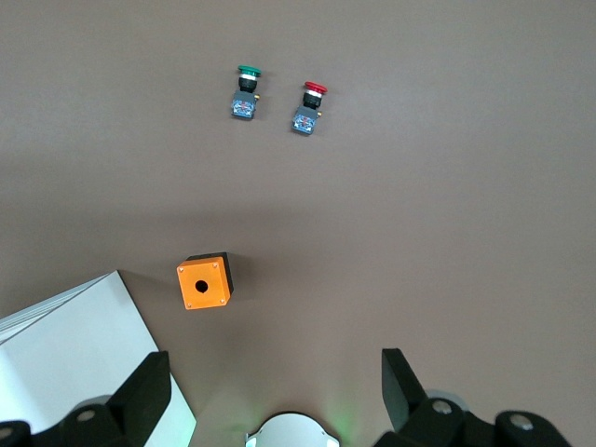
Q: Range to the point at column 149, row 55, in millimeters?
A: ~591 millimeters
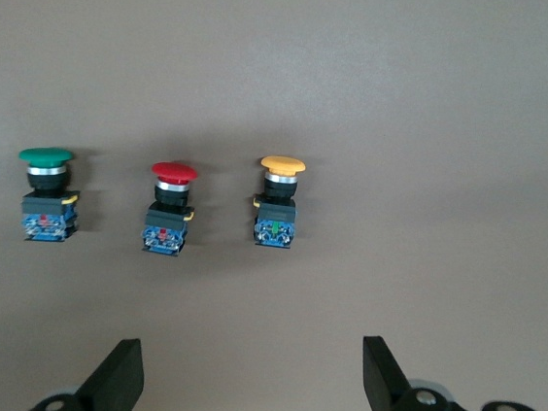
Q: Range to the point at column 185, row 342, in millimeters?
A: ~389 millimeters
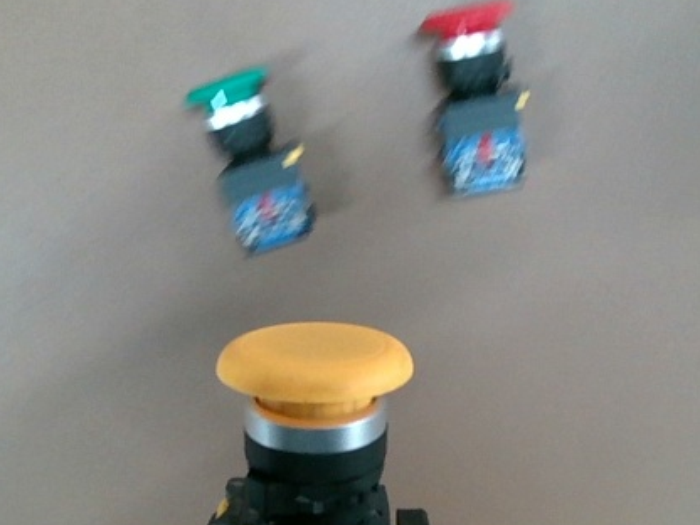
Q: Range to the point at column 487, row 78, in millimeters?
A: ~288 millimeters
